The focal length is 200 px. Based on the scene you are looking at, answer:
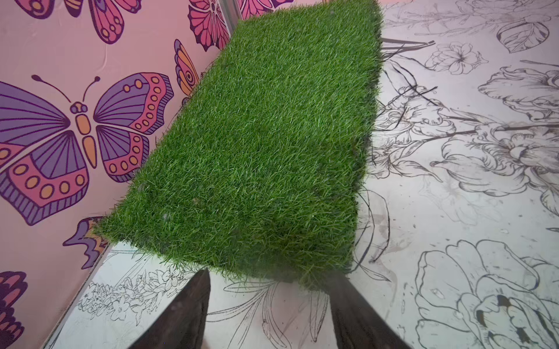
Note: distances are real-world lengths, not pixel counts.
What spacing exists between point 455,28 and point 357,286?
36.3 centimetres

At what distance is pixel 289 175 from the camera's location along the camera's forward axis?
0.702ft

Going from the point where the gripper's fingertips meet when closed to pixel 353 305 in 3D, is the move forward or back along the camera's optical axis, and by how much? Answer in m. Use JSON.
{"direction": "back", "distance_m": 0.022}

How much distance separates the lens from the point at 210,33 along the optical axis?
17.81 inches

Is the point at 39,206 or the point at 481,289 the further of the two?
the point at 39,206

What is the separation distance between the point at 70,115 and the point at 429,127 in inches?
16.26

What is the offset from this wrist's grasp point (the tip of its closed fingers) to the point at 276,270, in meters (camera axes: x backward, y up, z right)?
(-0.076, -0.031, 0.005)

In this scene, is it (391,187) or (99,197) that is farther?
(99,197)

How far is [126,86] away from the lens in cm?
29.0

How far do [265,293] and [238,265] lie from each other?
34 millimetres

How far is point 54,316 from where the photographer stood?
9.66 inches

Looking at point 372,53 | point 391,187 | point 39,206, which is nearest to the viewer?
point 391,187

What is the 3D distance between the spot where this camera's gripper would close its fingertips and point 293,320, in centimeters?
8.7

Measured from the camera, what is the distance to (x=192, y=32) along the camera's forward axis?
404mm

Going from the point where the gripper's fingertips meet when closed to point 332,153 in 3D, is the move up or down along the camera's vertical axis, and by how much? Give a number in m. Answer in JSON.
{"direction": "up", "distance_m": 0.068}

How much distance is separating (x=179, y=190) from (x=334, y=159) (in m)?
0.19

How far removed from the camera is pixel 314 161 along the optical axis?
215 mm

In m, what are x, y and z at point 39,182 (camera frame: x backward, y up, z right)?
(-0.214, -0.012, -0.254)

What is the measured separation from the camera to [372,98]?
246mm

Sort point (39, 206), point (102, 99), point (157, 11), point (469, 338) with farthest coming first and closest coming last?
point (157, 11) > point (102, 99) > point (39, 206) > point (469, 338)

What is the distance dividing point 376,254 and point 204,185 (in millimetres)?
192

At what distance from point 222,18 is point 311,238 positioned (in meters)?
0.54

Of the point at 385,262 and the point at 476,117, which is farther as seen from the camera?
the point at 476,117

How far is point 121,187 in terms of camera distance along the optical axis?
11.62 inches

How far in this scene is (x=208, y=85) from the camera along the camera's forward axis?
34.5cm

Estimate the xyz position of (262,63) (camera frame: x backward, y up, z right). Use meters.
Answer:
(-0.344, 0.177, -0.014)

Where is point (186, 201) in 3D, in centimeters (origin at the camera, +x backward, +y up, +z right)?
(-23.2, -3.4, -9.9)
